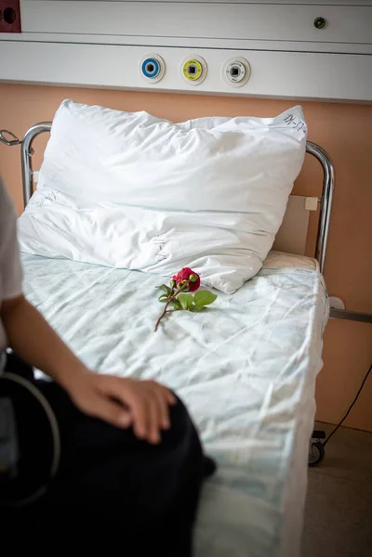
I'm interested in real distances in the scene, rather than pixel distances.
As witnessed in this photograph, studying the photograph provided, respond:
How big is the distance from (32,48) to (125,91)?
0.35m

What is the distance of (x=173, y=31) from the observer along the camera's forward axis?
64.1 inches

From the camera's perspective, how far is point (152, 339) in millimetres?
1062

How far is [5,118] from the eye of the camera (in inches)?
76.9

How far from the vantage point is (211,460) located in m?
0.68

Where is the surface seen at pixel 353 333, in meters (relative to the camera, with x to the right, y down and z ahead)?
(0.59, 0.19, 1.80)

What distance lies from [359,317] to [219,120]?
2.62 feet

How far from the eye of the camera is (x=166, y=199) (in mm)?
1445

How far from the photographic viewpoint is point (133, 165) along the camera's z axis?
147 cm

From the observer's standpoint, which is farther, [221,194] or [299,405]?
[221,194]

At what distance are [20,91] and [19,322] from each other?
1466 mm

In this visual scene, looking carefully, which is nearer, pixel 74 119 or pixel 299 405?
pixel 299 405

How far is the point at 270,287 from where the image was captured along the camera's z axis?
132cm

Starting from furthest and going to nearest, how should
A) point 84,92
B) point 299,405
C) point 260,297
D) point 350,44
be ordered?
point 84,92 → point 350,44 → point 260,297 → point 299,405

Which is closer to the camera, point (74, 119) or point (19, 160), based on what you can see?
point (74, 119)

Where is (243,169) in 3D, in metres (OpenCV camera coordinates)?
(0.16, -0.30, 1.41)

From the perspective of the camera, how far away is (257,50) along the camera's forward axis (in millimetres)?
1581

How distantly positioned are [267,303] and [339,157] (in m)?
0.68

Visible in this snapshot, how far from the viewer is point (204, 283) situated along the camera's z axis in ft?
4.41

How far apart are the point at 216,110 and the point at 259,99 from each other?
15cm

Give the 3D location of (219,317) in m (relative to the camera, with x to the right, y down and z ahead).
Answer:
(0.08, 0.09, 1.17)

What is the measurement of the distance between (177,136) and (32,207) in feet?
1.67

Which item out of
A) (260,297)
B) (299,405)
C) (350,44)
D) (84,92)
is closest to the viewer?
(299,405)
